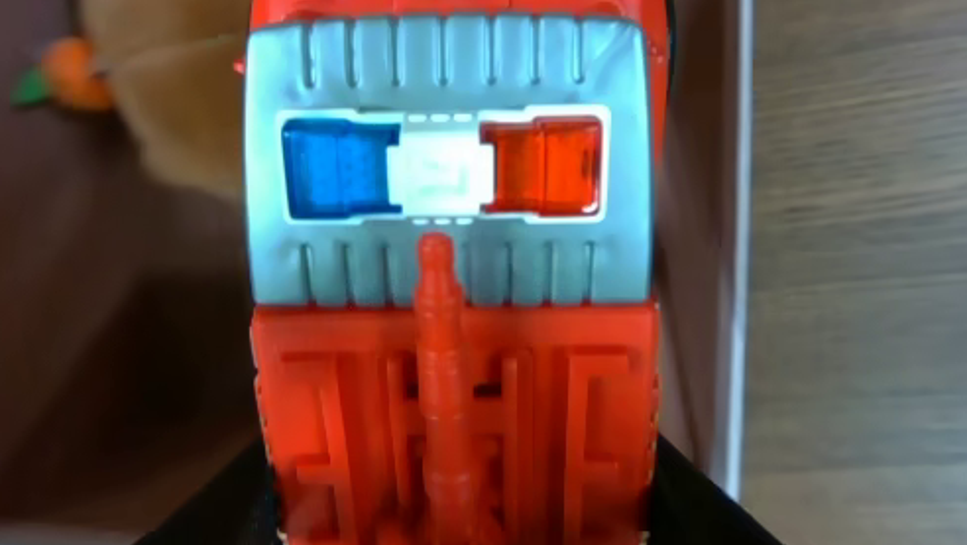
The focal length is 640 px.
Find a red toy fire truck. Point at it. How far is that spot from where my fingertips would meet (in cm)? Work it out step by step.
Where the fingertips would meet: pixel (462, 456), depth ≈ 9.5 cm
Red toy fire truck: pixel (458, 48), depth ≈ 6.4 cm
Forward = object depth − fingertip depth = 6.4 − 9.5 = -3.1 cm
Right of the fingertips ≈ 0.0 cm
Down from the fingertips ≈ -5.2 cm
Distance = √(forward² + right² + down²) = √((-3.1)² + 0.0² + (-5.2)²) = 6.1 cm
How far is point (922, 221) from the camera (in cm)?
19.6
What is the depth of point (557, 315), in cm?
6.6
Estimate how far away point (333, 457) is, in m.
0.070
